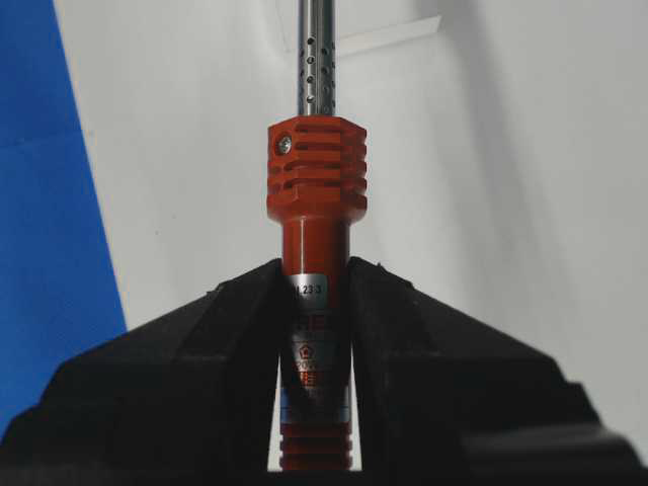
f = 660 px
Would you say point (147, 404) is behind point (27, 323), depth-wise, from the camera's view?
Nope.
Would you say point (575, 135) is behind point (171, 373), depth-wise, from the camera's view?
Yep.
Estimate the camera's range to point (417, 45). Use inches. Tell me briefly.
Around 9.6 inches.
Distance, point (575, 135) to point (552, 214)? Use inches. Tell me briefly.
My estimate is 1.2 inches.
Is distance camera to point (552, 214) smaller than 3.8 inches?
Nope.
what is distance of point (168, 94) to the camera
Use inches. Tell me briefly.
The depth is 9.8 inches.
